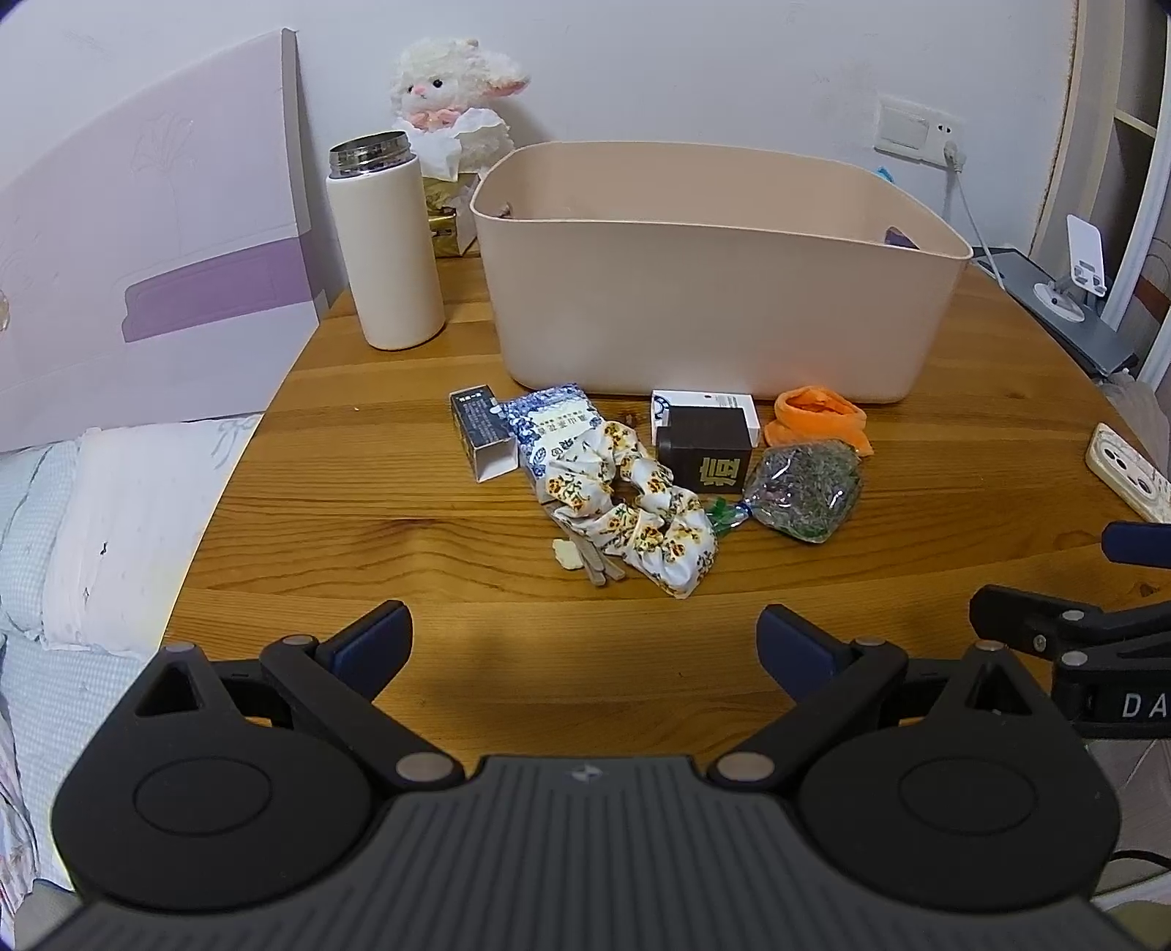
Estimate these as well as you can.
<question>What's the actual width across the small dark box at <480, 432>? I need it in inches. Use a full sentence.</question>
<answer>A grasp on the small dark box at <480, 432> requires a jaw opening of about 1 inch.</answer>
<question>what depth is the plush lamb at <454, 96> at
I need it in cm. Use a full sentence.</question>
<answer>The range from the camera to the plush lamb at <454, 96> is 47 centimetres.</answer>
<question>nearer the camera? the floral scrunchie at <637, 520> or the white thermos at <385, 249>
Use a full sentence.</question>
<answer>Of the two, the floral scrunchie at <637, 520> and the white thermos at <385, 249>, the one nearest the camera is the floral scrunchie.</answer>
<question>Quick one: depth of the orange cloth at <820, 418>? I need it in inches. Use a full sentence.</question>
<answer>From the lens, the orange cloth at <820, 418> is about 11 inches away.</answer>
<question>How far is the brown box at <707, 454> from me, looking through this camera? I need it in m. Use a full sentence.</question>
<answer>In camera coordinates, the brown box at <707, 454> has a depth of 0.26 metres.</answer>
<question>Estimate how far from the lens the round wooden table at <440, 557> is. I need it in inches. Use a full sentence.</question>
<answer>The estimated depth of the round wooden table at <440, 557> from the camera is 10 inches.</answer>
